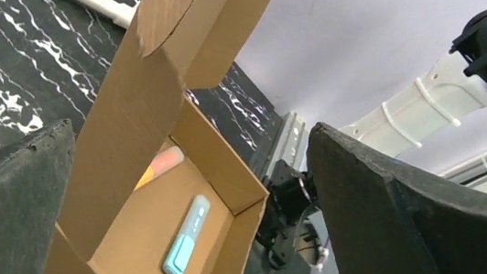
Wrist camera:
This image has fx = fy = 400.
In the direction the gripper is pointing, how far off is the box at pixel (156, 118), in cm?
approx. 5 centimeters
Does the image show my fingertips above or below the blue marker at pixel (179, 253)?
above
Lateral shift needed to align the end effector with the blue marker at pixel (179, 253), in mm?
15 millimeters to the left
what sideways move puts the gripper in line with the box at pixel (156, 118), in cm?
2 centimeters to the left
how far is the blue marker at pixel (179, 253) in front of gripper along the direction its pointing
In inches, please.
approx. 2 inches
